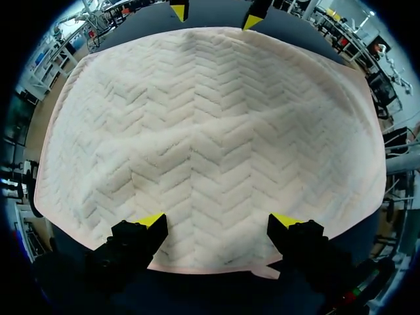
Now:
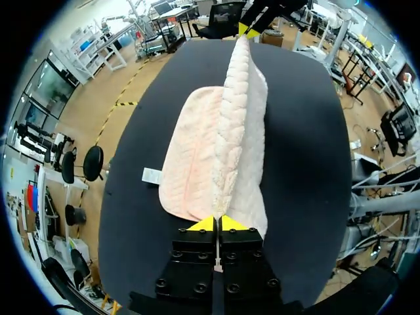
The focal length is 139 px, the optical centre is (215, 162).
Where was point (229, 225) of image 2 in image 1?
moved
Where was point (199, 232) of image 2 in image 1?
on the gripper
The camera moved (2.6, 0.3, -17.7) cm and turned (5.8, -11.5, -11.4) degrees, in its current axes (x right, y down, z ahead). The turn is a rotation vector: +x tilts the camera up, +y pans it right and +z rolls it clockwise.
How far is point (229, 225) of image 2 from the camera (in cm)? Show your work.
In image 1: it moved, so can't triangulate
Estimated depth ~ 9.1 cm
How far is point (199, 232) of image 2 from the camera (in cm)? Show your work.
In image 1: it moves with the camera, so can't triangulate
Estimated depth ~ 8.1 cm
